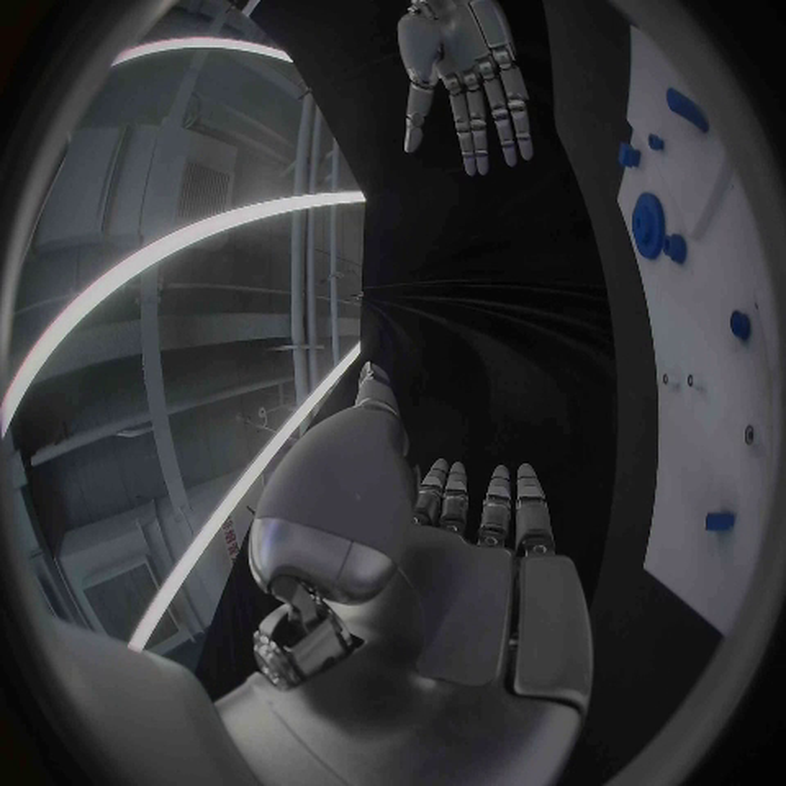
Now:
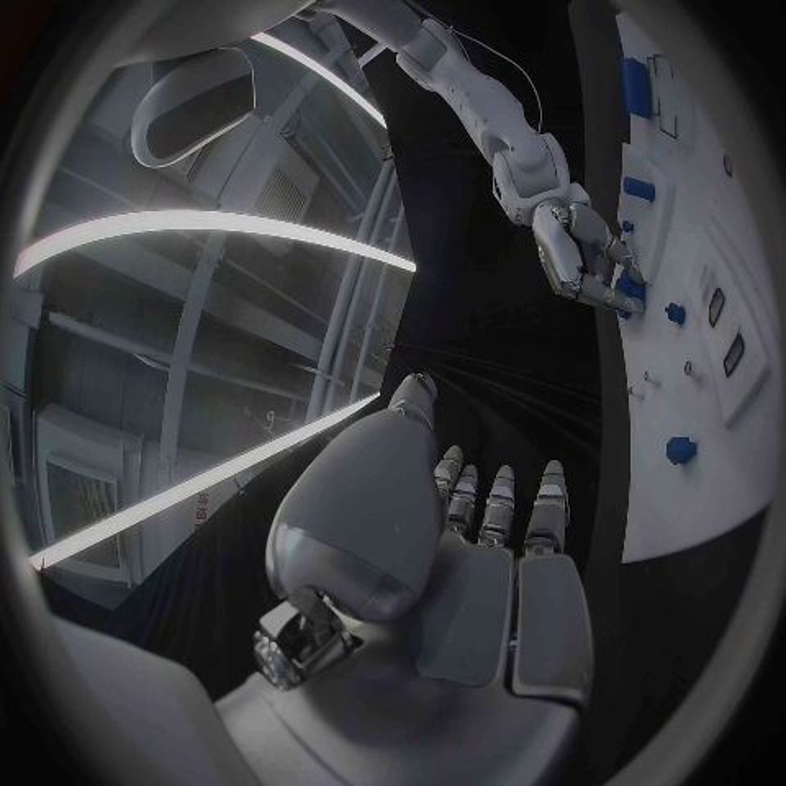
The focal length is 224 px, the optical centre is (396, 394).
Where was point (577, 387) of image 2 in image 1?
[568, 286]
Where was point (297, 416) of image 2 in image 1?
[288, 399]
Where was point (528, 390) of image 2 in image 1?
[516, 301]
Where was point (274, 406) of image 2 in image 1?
[262, 401]
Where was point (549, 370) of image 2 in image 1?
[535, 273]
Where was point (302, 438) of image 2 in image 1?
[298, 423]
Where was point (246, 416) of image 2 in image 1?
[239, 423]
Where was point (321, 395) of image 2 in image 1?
[305, 368]
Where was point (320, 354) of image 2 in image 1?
[291, 328]
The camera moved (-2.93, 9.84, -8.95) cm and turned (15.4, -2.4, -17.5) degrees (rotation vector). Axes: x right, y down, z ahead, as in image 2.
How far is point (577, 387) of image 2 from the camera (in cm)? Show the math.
Match in image 1: (568, 286)
Lens distortion: too large to triangulate
Estimated depth ~ 81.6 cm
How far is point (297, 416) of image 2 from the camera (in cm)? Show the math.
Match in image 1: (288, 399)
Lens distortion: too large to triangulate
Estimated depth ~ 264.6 cm
